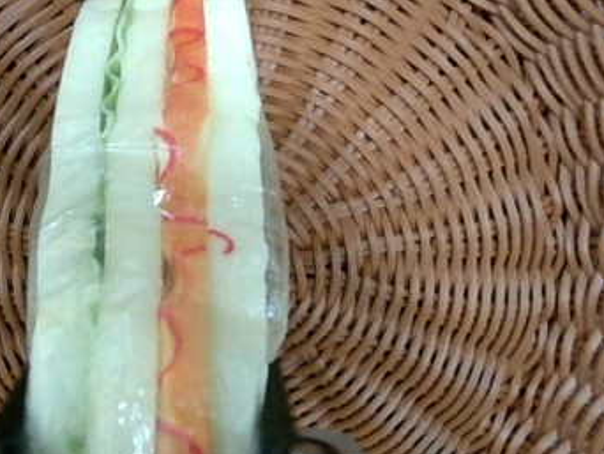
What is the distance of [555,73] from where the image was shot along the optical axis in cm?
21.2

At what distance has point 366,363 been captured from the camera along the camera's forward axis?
0.238m

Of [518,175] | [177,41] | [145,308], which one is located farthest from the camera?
[518,175]

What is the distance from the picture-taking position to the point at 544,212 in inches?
8.97

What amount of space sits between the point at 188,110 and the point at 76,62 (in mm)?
35

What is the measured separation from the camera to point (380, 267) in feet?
0.753

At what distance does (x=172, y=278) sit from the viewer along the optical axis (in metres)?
0.134

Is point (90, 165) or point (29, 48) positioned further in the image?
point (29, 48)

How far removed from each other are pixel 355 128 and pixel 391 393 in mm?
90

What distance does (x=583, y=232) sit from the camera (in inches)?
8.95

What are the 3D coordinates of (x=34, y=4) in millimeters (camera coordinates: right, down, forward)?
(-84, -70, 201)

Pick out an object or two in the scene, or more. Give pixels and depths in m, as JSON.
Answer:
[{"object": "basket", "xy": [486, 96], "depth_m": 0.219}, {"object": "sandwich", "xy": [151, 325], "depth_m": 0.130}]

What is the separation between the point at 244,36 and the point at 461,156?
0.089 m

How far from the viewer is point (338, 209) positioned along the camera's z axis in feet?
0.735

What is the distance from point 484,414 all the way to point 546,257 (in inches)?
2.25

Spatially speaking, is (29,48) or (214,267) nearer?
(214,267)

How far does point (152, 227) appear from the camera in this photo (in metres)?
0.138

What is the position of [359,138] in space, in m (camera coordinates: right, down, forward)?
(0.018, -0.028, 0.219)
